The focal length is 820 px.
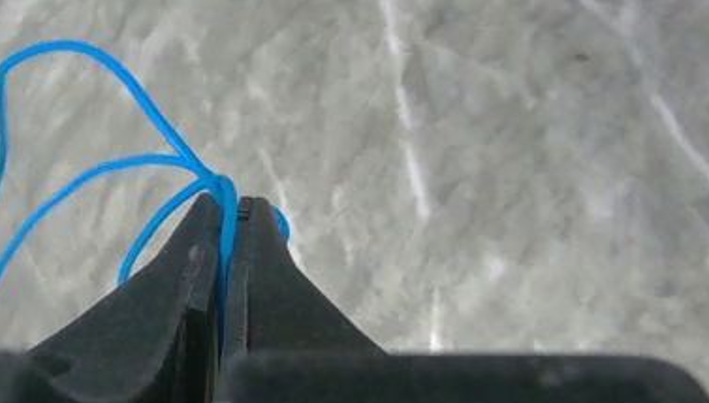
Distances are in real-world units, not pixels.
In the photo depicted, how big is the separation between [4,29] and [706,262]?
243 millimetres

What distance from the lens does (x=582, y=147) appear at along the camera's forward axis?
0.856ft

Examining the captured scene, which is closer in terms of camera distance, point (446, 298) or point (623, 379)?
point (623, 379)

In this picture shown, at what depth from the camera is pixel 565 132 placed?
0.261 m

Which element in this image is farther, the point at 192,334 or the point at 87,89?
the point at 87,89

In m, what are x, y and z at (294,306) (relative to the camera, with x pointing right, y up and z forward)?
(-0.007, -0.012, 0.093)

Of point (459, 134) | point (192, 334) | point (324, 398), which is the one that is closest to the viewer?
point (324, 398)

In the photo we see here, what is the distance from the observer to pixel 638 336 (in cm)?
26.5

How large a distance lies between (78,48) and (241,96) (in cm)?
6.2

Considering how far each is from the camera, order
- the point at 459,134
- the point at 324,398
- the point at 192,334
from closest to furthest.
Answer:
the point at 324,398 < the point at 192,334 < the point at 459,134

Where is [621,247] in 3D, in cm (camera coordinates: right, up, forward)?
(8.1, -1.3, 26.3)

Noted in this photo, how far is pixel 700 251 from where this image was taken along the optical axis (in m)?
0.261

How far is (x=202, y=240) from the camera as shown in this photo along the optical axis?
0.117 meters

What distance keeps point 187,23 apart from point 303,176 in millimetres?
65

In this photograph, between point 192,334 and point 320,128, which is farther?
point 320,128

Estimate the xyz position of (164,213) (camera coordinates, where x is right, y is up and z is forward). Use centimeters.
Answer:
(-6.3, -0.4, 26.5)

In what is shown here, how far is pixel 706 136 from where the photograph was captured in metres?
0.257

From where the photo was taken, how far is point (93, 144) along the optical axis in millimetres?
276

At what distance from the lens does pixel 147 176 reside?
10.82 inches

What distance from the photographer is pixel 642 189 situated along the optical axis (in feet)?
0.855

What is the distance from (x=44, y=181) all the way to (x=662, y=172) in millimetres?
203

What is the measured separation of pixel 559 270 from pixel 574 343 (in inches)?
0.90

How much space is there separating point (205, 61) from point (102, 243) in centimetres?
7.3
